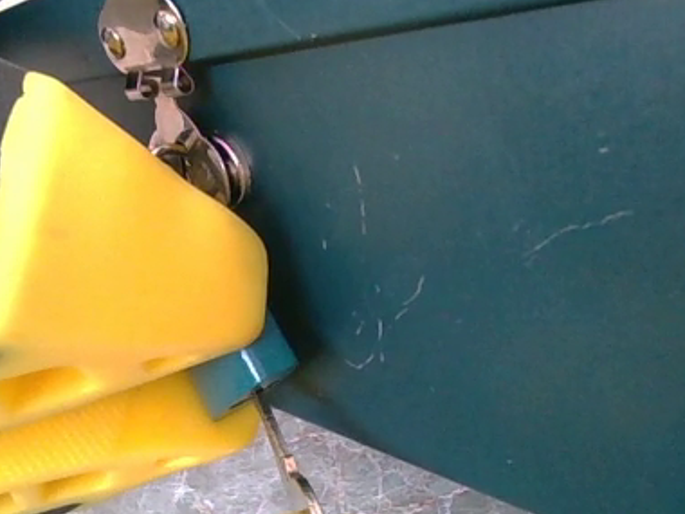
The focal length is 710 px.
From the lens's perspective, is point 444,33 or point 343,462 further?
point 343,462

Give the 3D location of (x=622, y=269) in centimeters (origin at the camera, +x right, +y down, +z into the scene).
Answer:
(2.5, 0.1, 6.4)

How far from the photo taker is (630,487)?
0.244ft

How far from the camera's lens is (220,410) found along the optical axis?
10.4 cm

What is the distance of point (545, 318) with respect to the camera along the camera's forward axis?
0.236 ft

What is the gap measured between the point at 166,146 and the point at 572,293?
0.060 m

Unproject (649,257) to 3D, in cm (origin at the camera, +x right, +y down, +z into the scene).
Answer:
(2.7, 0.0, 6.2)

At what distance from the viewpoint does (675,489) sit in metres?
0.070

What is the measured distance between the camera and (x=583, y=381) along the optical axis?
72mm

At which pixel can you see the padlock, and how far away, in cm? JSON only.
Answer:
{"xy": [247, 370], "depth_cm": 9.5}

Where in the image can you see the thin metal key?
[292, 460]

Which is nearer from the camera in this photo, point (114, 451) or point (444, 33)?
point (444, 33)

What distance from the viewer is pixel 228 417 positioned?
0.110m

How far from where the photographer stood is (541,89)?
62 mm

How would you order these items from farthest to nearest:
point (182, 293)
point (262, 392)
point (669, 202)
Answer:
point (262, 392)
point (182, 293)
point (669, 202)

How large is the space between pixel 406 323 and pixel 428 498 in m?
0.109

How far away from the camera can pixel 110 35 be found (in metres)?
0.097
